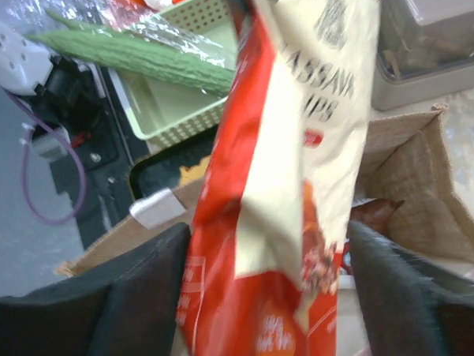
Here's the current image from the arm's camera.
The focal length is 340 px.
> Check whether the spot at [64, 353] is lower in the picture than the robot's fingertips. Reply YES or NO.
YES
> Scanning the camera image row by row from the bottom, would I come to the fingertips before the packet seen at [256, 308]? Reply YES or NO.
NO
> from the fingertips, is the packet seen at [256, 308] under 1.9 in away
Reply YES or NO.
YES
